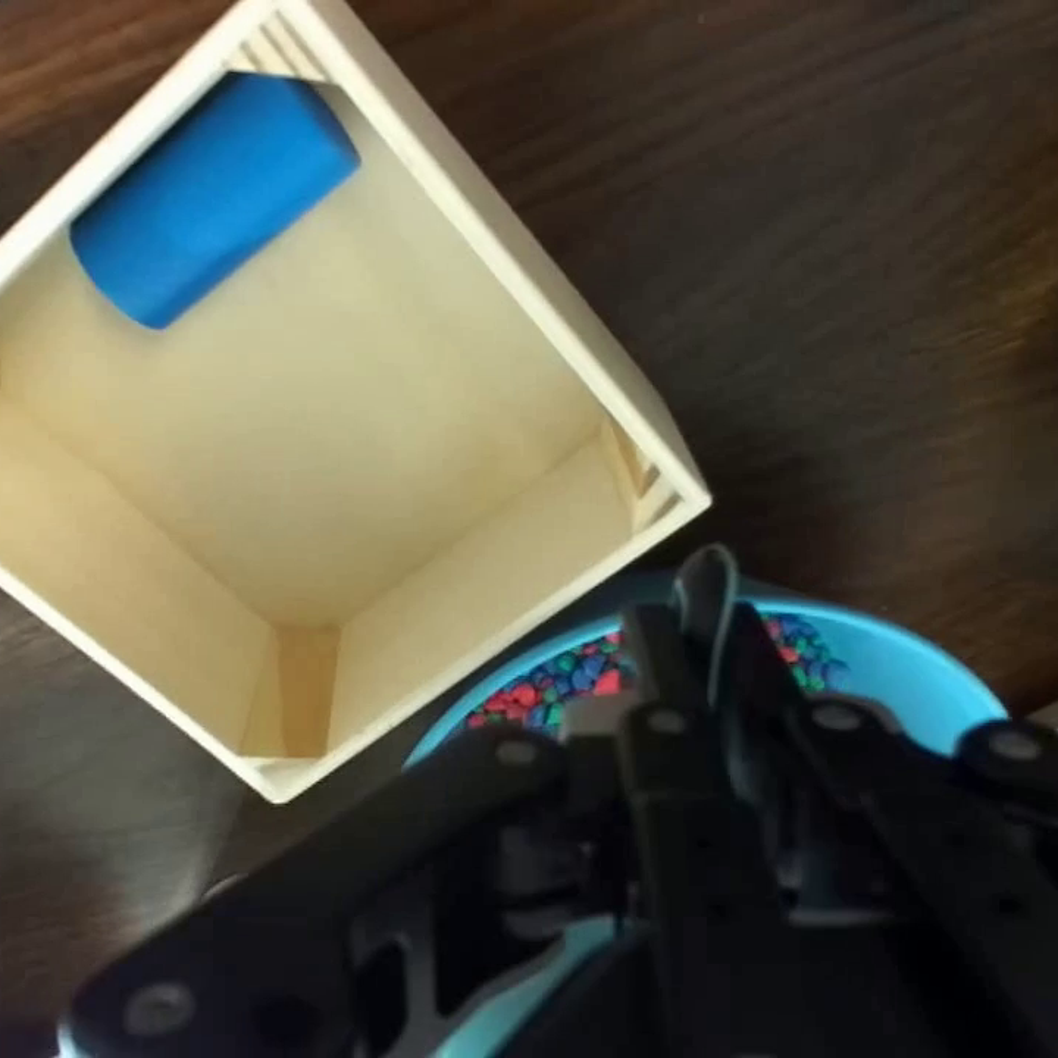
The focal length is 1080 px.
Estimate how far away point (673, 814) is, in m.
0.101
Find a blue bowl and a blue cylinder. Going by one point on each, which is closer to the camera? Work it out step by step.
Blue bowl: at (922, 676), depth ≈ 27.5 cm
Blue cylinder: at (218, 197), depth ≈ 23.1 cm
Comparison: 23.1 < 27.5
Answer: blue cylinder
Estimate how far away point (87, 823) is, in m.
0.363
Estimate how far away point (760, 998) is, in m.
0.076
